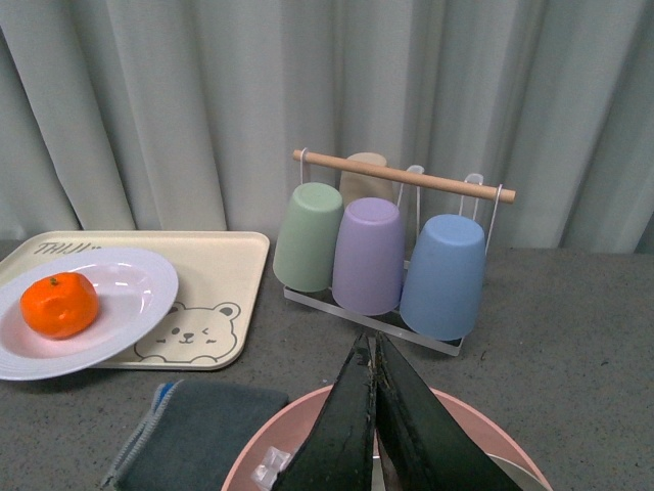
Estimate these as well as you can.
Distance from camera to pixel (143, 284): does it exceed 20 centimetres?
yes
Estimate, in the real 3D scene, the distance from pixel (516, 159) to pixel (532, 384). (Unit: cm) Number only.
34.1
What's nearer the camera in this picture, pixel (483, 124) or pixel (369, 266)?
pixel (369, 266)
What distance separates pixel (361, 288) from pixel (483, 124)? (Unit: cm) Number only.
29.9
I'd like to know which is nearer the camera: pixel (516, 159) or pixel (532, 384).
pixel (532, 384)
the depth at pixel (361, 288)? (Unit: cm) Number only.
41.4
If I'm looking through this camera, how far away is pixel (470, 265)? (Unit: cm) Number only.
36.0
